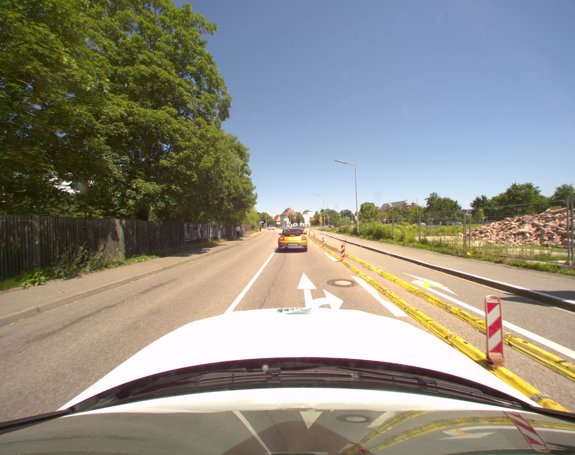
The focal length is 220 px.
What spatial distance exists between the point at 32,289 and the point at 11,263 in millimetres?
1189

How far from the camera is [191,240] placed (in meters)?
16.5

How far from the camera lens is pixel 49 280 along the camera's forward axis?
6.16 m

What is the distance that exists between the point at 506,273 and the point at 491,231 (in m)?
14.7

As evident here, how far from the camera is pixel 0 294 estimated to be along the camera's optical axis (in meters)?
5.18

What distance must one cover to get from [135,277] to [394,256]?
10850mm

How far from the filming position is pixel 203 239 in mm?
17605

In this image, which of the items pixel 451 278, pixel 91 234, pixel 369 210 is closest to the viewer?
pixel 451 278

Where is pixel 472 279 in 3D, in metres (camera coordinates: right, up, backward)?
(5.08, -1.48, -6.03)

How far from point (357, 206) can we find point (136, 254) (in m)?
21.2

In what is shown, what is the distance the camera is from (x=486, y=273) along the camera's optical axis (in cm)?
631

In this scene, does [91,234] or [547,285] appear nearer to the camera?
[547,285]

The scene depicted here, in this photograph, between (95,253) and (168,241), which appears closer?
(95,253)

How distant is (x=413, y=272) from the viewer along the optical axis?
7251 millimetres

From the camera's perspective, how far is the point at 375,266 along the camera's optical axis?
8280mm

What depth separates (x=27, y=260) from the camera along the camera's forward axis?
6.39 m

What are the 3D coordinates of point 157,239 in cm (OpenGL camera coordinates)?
(-776, -78, -1249)

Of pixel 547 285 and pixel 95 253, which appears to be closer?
pixel 547 285

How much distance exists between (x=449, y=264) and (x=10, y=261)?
13681mm

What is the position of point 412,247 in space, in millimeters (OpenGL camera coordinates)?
(7233, -1264, -12875)

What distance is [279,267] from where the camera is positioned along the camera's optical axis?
27.2 ft

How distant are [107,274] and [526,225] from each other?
22.2m

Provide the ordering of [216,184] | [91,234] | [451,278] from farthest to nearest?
[216,184] > [91,234] > [451,278]
